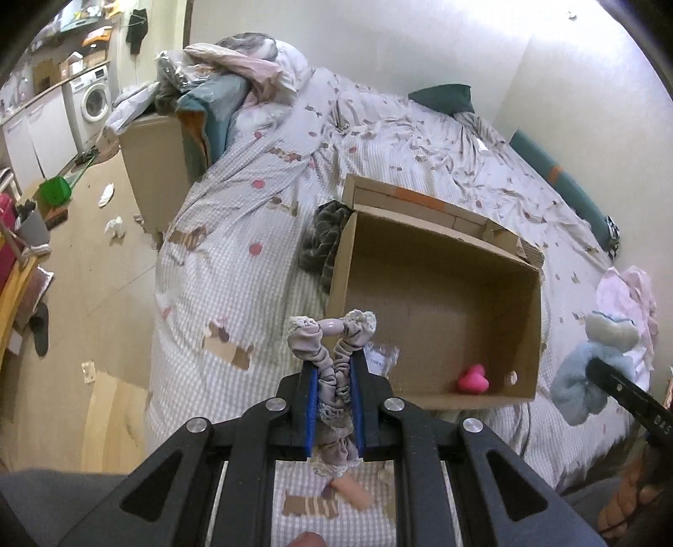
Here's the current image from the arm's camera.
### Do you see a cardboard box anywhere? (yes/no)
yes

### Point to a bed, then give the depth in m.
column 236, row 236, 0.395 meters

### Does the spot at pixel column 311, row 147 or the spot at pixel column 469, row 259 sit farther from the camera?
Between the spot at pixel column 311, row 147 and the spot at pixel column 469, row 259, the more distant from the lens is the spot at pixel column 311, row 147.

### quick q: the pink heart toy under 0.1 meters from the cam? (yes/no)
no

